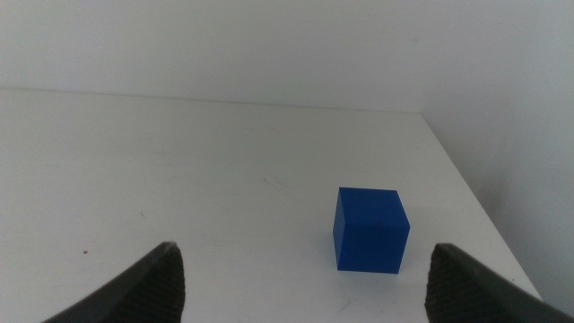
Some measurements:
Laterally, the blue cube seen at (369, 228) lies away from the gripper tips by 2.2 inches right.
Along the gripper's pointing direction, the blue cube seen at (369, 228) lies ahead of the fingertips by 7.0 inches.
